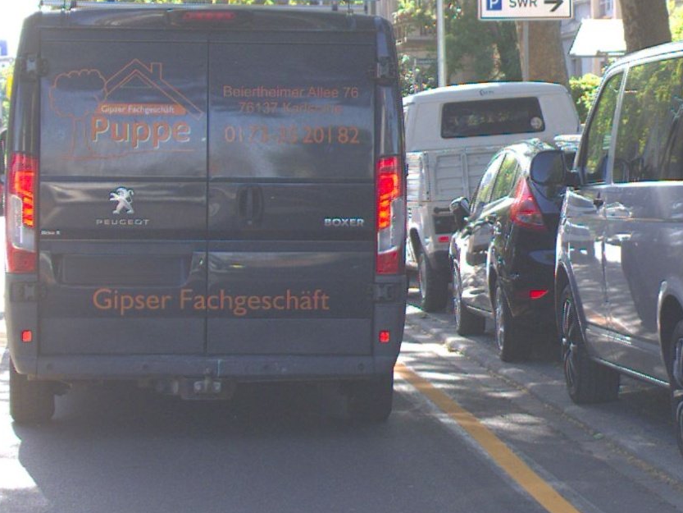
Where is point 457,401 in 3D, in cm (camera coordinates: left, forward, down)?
(-67, 1622, 83)

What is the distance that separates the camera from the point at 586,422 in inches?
594

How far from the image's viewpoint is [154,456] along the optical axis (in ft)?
44.3

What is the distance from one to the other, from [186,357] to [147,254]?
53 centimetres

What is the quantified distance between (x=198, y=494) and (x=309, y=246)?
6.76 ft

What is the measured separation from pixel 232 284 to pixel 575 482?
216 centimetres

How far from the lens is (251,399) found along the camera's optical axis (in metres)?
13.7

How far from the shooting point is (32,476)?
41.5 feet

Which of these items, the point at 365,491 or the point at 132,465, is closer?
the point at 365,491

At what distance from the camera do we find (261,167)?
45.0 feet

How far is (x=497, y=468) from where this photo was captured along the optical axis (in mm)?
12932

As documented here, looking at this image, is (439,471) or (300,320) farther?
(300,320)

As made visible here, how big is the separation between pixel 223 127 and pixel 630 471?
262 centimetres

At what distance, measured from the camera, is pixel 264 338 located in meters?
13.8

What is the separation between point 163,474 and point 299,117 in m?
2.02

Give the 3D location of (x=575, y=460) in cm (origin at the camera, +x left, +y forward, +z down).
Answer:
(-112, 1339, 96)

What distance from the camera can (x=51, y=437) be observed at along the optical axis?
14265 mm

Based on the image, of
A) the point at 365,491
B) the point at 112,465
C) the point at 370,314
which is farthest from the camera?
the point at 370,314

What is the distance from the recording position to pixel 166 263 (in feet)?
44.9

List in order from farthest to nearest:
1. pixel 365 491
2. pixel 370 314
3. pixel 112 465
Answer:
1. pixel 370 314
2. pixel 112 465
3. pixel 365 491

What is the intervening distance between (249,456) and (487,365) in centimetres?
540

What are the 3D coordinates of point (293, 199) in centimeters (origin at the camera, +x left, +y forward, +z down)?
(23, 1371, -28)
